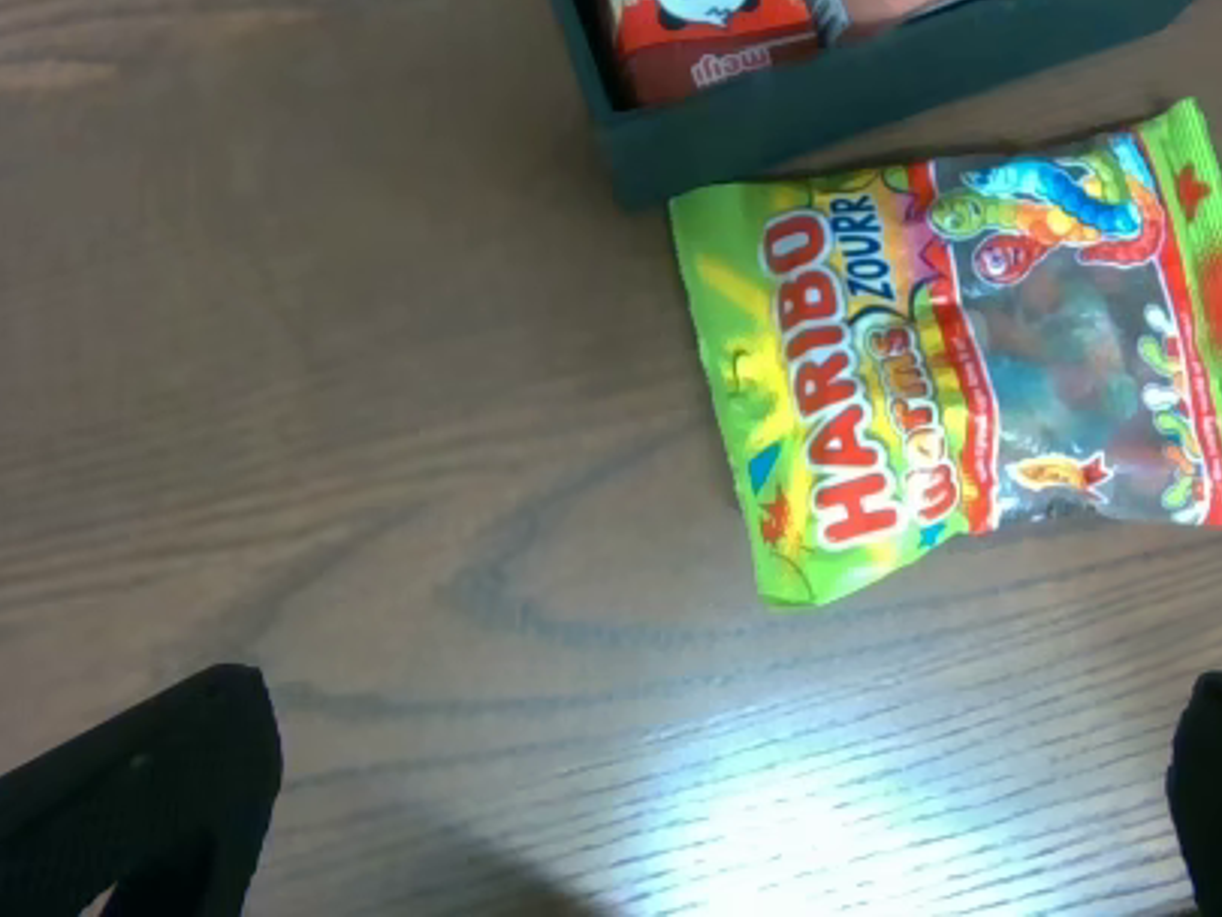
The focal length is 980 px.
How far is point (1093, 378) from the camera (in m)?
0.300
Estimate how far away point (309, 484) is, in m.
0.329
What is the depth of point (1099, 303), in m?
0.306
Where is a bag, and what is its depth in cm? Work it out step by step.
Location: (1012, 360)
Edges: (953, 156), (1018, 519)
Span in pixels = √((1018 − 953)² + (519 − 156)²) = 369 px
True span ≈ 11.7 cm
Depth = focal length × true span / span in pixels = 980 × 11.7 / 369 = 31.1 cm
